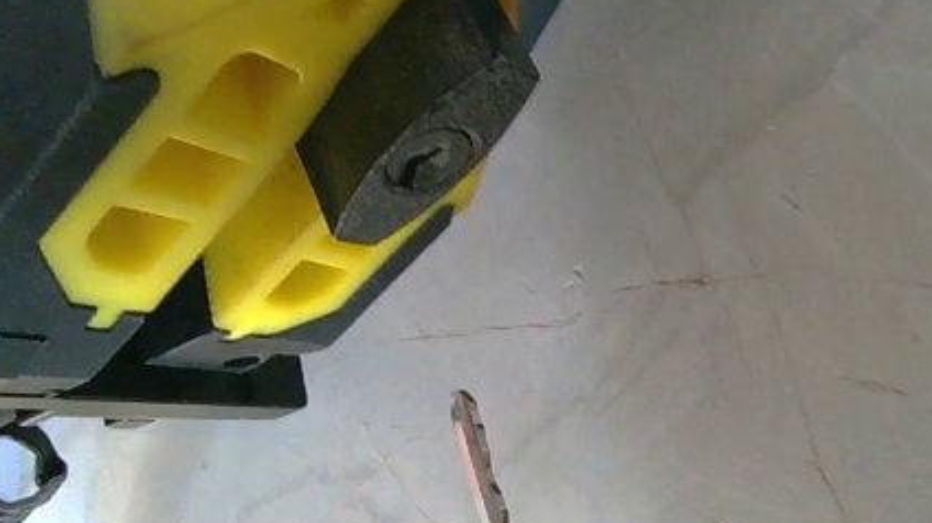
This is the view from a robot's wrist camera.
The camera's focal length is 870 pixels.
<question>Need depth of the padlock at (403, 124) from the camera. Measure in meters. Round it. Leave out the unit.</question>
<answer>0.10</answer>
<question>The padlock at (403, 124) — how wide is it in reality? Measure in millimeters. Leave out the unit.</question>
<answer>19</answer>
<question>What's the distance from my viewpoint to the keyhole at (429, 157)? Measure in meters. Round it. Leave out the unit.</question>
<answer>0.10</answer>
